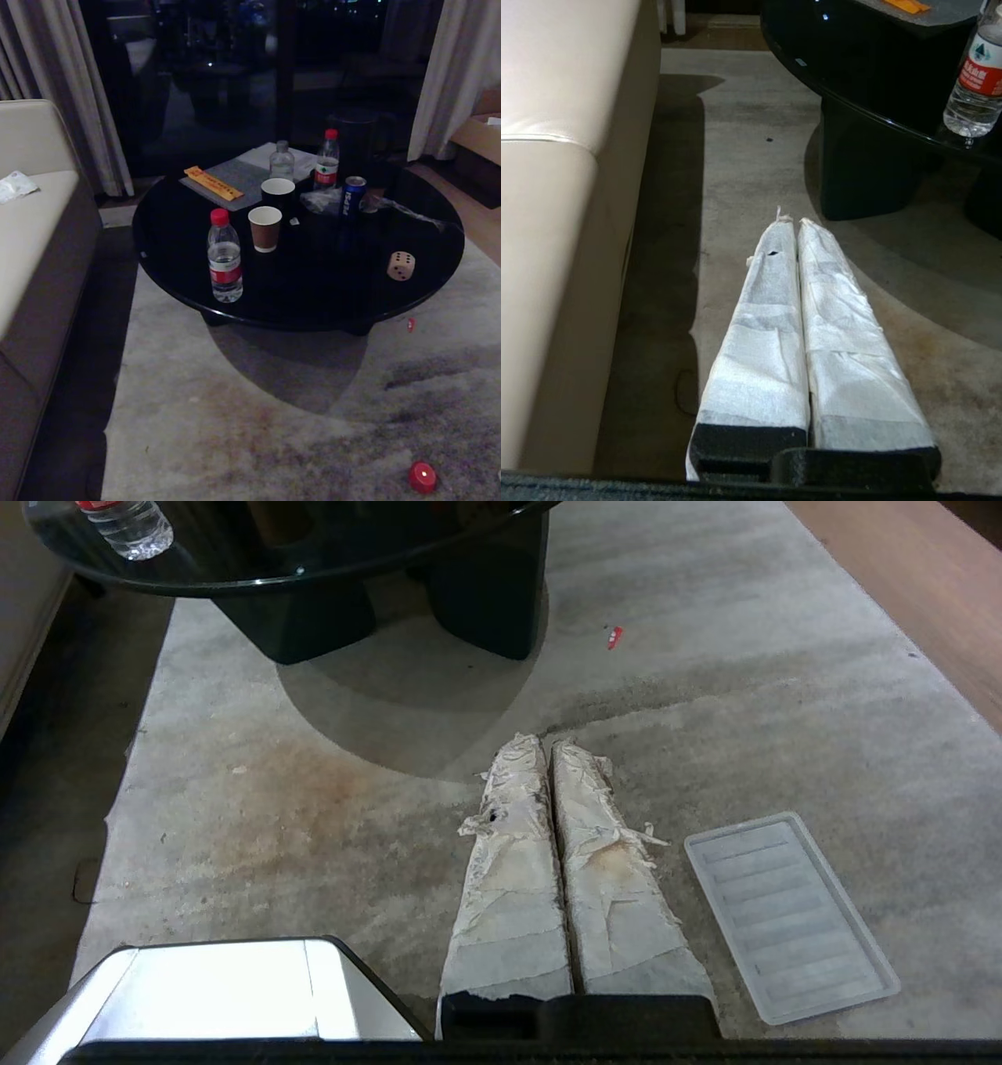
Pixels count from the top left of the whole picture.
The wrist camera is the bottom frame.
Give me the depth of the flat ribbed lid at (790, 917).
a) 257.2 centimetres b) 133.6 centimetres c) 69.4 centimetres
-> c)
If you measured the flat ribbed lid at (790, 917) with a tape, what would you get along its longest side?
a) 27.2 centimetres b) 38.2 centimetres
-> a)
